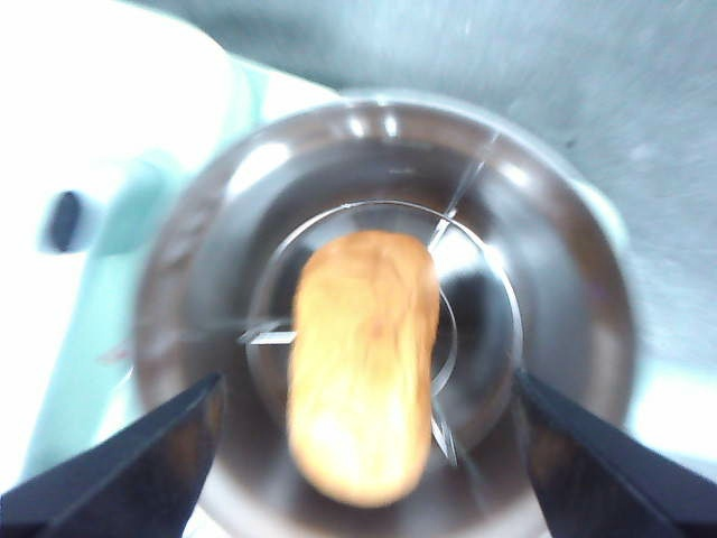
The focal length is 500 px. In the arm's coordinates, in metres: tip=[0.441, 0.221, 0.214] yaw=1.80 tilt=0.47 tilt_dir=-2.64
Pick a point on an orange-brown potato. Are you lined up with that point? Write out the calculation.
Orange-brown potato: at (362, 364)
Spot straight below the gripper: (385, 370)
Error right in the picture: about -0.008 m
Error up in the picture: about 0.001 m
Picture right, in the arm's axes = (cos(yaw), sin(yaw)) = (cos(1.80), sin(1.80)) = (-0.227, 0.974)
Picture up, in the arm's axes = (-sin(yaw), cos(yaw)) = (-0.974, -0.227)
Move = error right * picture right + error up * picture up = -0.008 * (-0.227, 0.974) + 0.001 * (-0.974, -0.227) = (0.001, -0.008) m
New position = tip + move = (0.441, 0.221) + (0.001, -0.008) = (0.442, 0.213) m
Distance to move = sqrt(0.001^2 + (-0.008)^2) = 0.008 m
Lined up (within 0.02 m)? 0.008 < 0.02, so yes
